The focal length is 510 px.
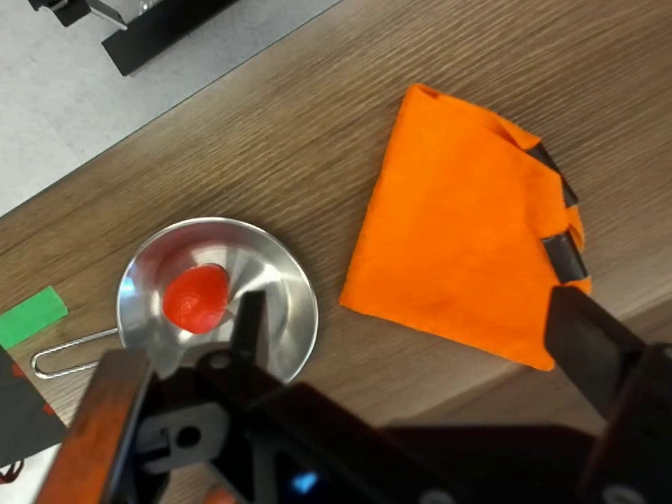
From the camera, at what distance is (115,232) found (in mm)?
361

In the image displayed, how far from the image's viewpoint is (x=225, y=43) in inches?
37.67

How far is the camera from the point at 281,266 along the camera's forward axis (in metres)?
0.362

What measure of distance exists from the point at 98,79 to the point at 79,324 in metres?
0.752

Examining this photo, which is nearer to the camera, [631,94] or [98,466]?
[98,466]

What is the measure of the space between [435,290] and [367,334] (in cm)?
6.1

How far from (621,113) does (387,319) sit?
21.3 cm

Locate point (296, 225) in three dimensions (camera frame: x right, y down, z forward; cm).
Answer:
(-2.9, -1.9, 36.7)

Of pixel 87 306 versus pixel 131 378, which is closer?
pixel 131 378

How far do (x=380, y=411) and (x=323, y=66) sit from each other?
26.4 cm

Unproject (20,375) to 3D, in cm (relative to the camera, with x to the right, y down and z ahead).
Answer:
(-61.0, 23.9, 97.4)

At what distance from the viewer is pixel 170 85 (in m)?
0.974

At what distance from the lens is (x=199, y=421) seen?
11.0cm

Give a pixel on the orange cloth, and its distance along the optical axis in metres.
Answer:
(457, 231), 0.363 metres

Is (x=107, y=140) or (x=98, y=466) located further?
(x=107, y=140)

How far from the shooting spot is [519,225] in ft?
1.170

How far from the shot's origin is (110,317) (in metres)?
0.377

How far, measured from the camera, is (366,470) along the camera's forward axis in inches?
2.98

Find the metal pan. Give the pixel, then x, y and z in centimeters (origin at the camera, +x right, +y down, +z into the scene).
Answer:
(289, 302), at (-3.4, 3.7, 37.5)
